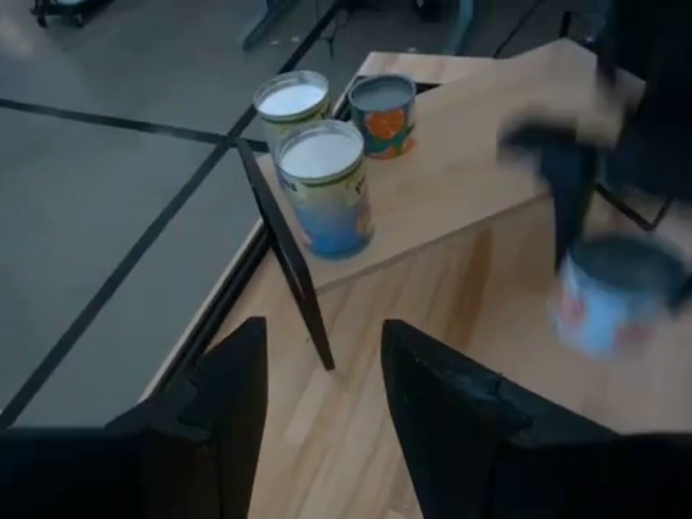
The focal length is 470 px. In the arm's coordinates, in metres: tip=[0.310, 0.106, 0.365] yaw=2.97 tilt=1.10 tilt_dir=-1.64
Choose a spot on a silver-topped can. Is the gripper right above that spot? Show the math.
Silver-topped can: pixel (293, 95)
Going straight down, the gripper lands: below the image
Offset right in the image ≈ -0.030 m
Offset up in the image ≈ 0.322 m
Image right, in the arm's axes = (cos(yaw), sin(yaw)) = (cos(2.97), sin(2.97)) = (-0.985, 0.171)
Image up, in the arm's axes = (-sin(yaw), cos(yaw)) = (-0.171, -0.985)
Move = offset right * image right + offset up * image up = -0.030 * (-0.985, 0.171) + 0.322 * (-0.171, -0.985) = (-0.026, -0.322) m
New position = tip + move = (0.310, 0.106) + (-0.026, -0.322) = (0.284, -0.216) m
Distance to move = sqrt((-0.026)^2 + (-0.322)^2) = 0.323 m
Lined up (within 0.02 m)? 0.323 >= 0.02, so no
